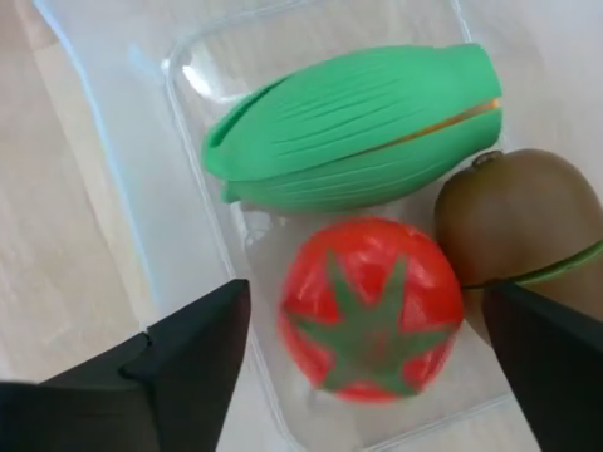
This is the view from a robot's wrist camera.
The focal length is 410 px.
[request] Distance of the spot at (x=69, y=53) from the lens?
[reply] ~0.160 m
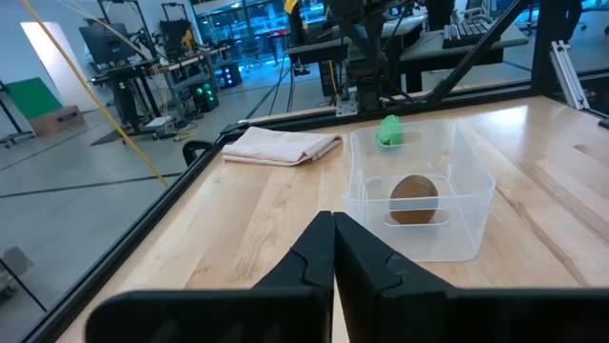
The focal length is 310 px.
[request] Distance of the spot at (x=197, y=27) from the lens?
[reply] ~4.453 m
